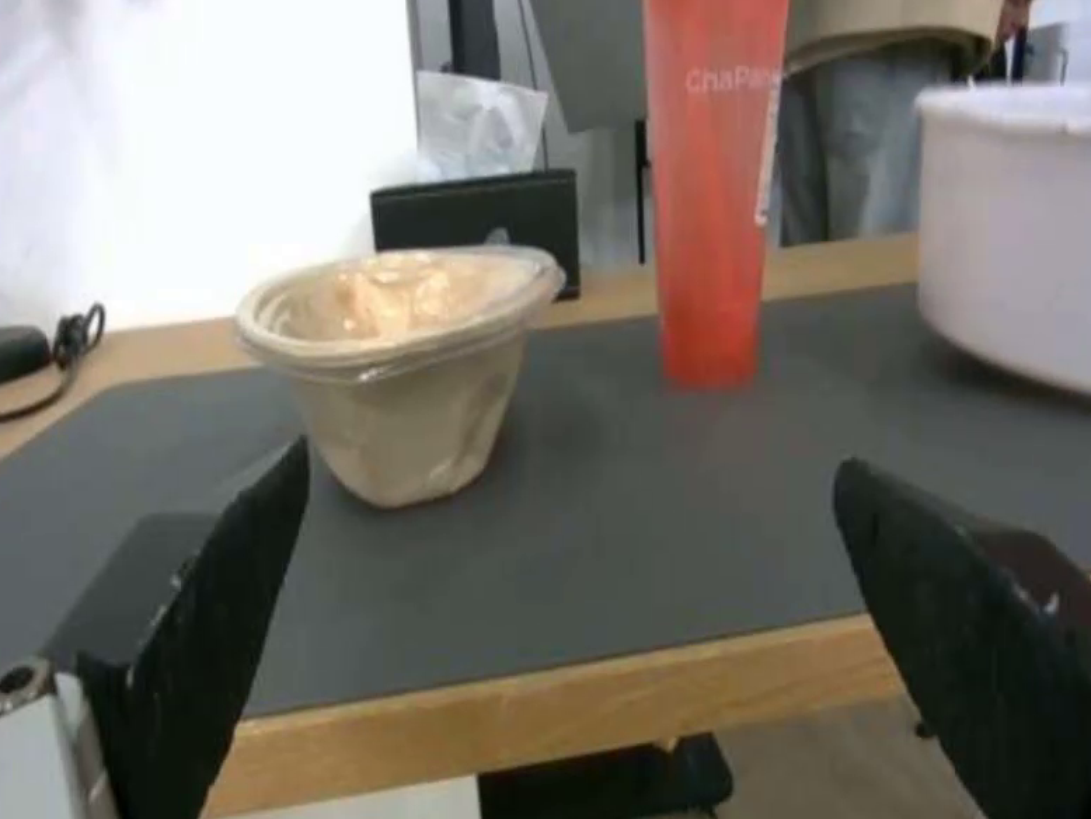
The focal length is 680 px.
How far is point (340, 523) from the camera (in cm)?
30.3
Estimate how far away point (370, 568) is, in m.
0.269
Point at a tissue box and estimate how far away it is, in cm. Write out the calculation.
Position in the image: (529, 211)
Opposite edges: (376, 245), (577, 233)
Apparent size = √((577 − 376)² + (245 − 233)²) = 201 px
Real size ≈ 19.0 cm
Distance = focal length × real size ÷ apparent size = 680 × 19.0 ÷ 201 = 64.3 cm
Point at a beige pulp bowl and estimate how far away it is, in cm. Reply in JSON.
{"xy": [398, 344], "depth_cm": 23.8}
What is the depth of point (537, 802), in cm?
124.6
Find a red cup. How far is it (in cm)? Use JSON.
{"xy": [711, 25], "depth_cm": 33.6}
